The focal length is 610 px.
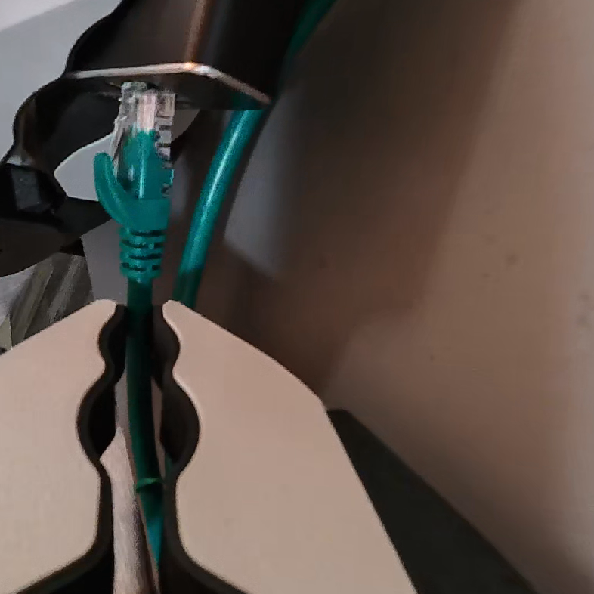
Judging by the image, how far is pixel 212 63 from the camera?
10.8cm

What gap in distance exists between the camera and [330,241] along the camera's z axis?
138mm

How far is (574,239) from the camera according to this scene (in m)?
0.10

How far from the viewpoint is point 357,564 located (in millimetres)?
74

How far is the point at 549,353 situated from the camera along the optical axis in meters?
0.10

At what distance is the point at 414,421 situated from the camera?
11.3 cm
